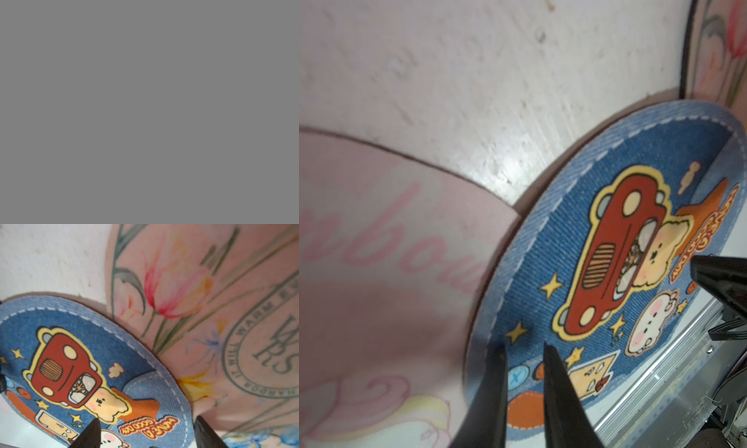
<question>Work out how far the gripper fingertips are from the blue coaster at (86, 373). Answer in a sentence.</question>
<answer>The distance from the fingertips to the blue coaster at (86, 373) is 0.058 m.</answer>
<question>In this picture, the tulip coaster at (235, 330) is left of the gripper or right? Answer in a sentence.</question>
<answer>Measured against the claw, the tulip coaster at (235, 330) lies right.</answer>
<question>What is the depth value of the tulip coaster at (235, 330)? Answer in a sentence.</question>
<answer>From the lens, the tulip coaster at (235, 330) is about 0.064 m away.</answer>
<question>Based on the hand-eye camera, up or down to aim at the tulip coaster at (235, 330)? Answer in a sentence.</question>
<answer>For the jaws to point directly at the tulip coaster at (235, 330), the camera frame direction is up.</answer>
